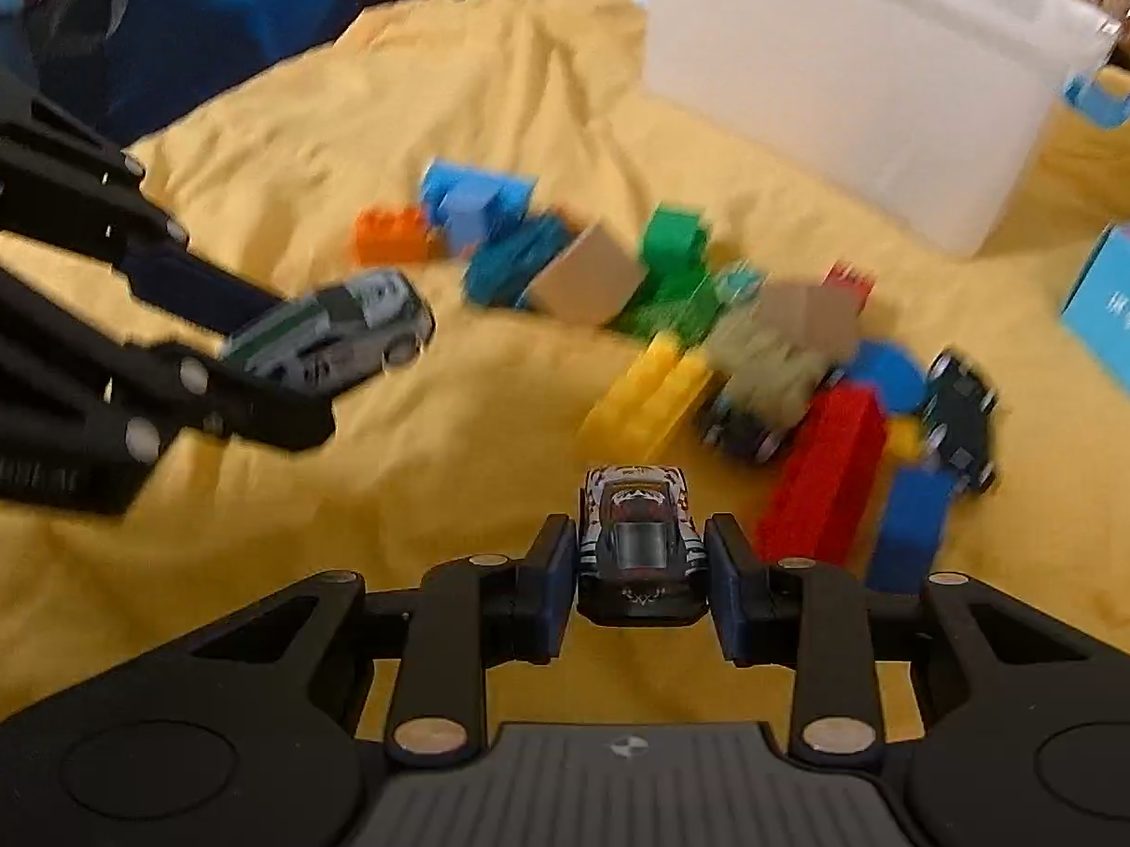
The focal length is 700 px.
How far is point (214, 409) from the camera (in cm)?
11.8
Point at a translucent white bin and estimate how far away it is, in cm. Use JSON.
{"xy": [883, 52], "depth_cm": 29.8}
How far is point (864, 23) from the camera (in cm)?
29.4
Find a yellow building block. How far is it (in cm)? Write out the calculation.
Location: (629, 427)
Opposite edges: (615, 383), (677, 428)
Size in pixels = sqrt((677 - 615)**2 + (428 - 383)**2) = 77 px
Real size ~ 2.4 cm
Distance from the camera = focal length * real size / size in pixels = 700 * 2.4 / 77 = 21.8 cm
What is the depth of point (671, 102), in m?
0.410
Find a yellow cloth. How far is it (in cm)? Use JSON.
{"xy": [1116, 528], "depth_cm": 22.4}
